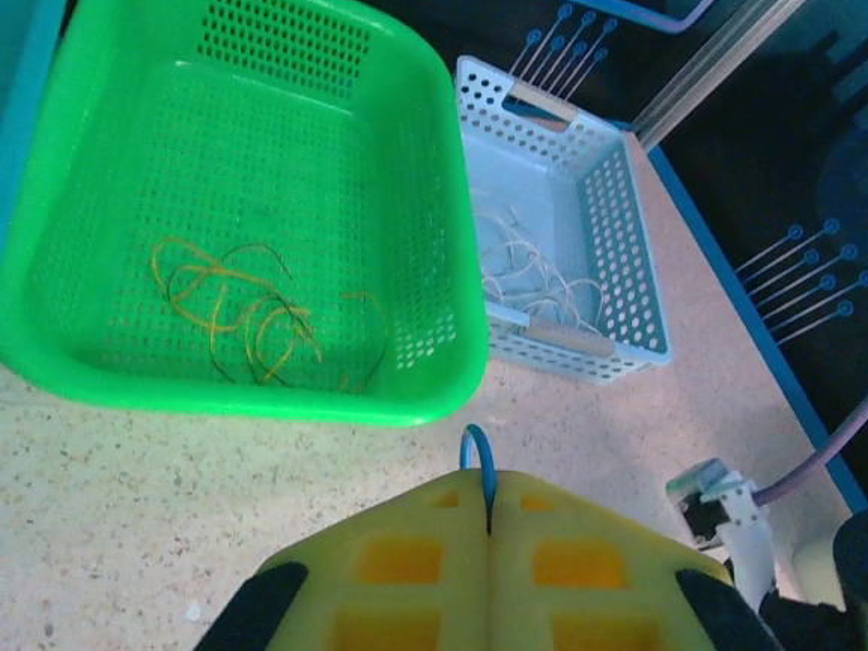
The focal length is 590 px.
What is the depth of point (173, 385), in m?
0.274
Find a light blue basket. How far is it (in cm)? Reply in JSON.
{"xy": [557, 178], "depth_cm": 68.0}
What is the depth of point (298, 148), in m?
0.510
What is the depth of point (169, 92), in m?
0.471
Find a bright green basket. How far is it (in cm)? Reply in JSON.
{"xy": [232, 105], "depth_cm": 49.8}
